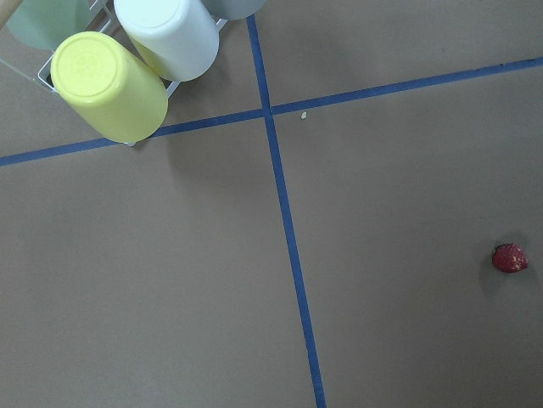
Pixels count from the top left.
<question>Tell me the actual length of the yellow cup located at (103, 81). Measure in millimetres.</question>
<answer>Estimated 98 mm.</answer>
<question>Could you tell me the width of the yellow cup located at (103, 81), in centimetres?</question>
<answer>Just about 6.1 cm.</answer>
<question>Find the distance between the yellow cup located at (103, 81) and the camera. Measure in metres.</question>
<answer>Maybe 0.282 m.</answer>
